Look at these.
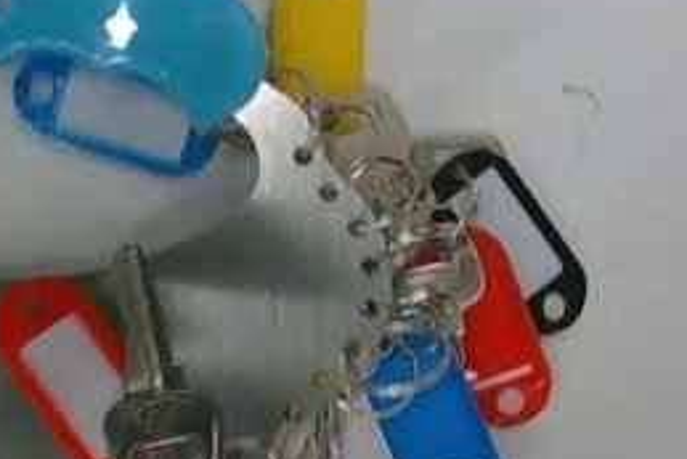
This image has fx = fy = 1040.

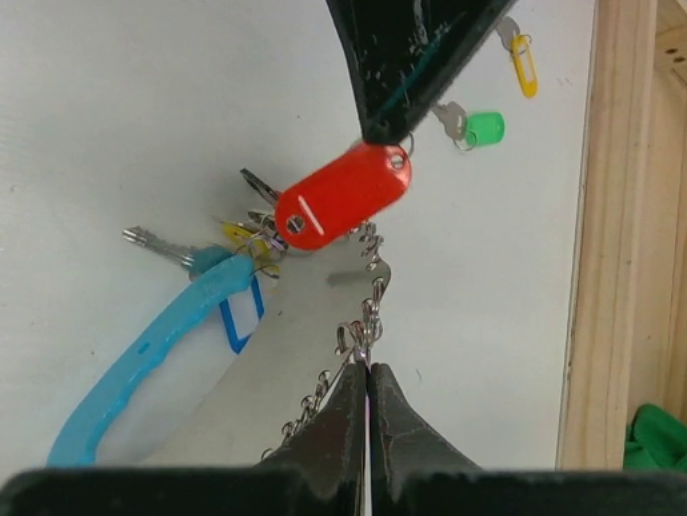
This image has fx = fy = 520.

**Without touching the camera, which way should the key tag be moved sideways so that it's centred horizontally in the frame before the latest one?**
Right.

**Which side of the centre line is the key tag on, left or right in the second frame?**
Right.

